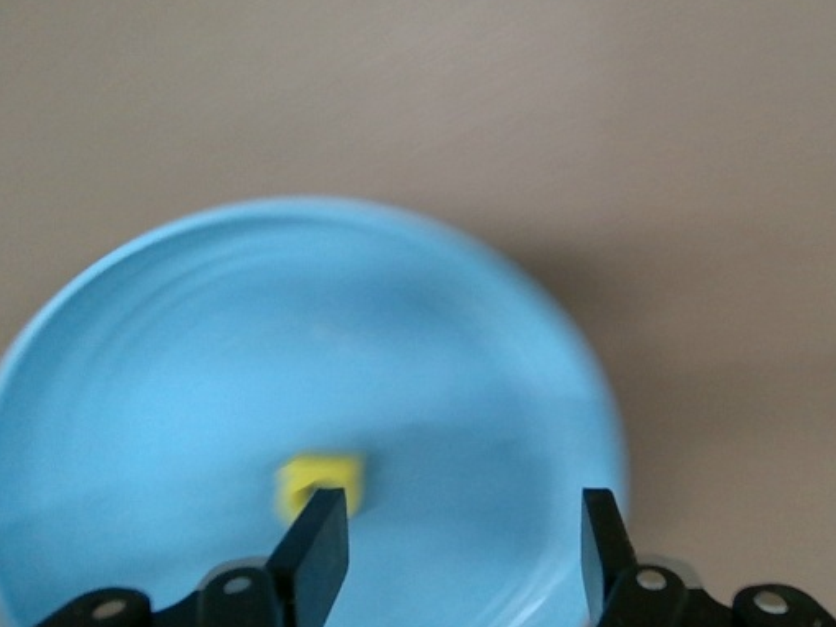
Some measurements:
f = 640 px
Left or right: which way must the jaws travel to line up with the blue plate at pixel x=169, y=370?
Left
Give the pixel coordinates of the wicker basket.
No wicker basket in view
